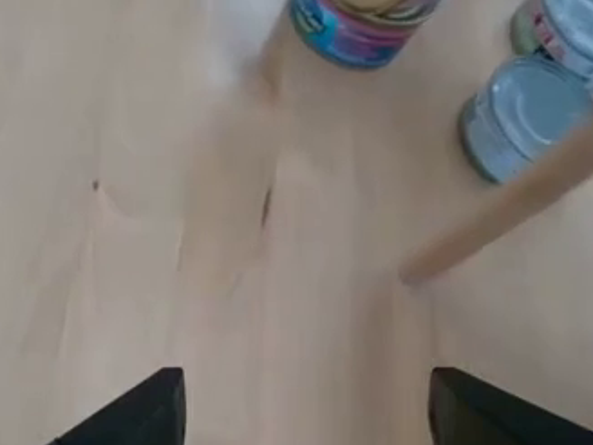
(1) To blur out the tin at (534, 100) for privacy, which half of the image should I blur, left or right?
Solution: right
(2) Does dragging the tin at (534, 100) leftward take it away from the middle of the image?
Solution: no
